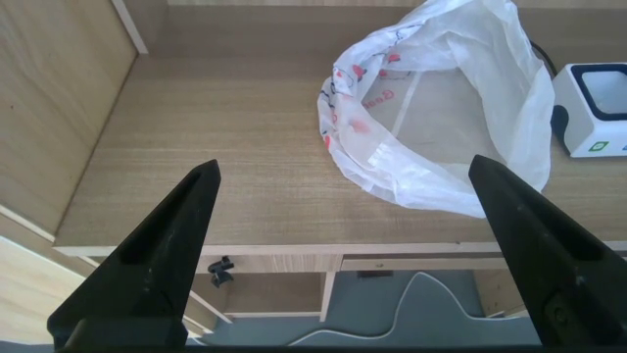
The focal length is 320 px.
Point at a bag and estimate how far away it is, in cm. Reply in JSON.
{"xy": [436, 97], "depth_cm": 45.8}
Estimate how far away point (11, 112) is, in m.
0.28
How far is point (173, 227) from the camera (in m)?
0.09
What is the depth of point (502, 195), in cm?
10.5
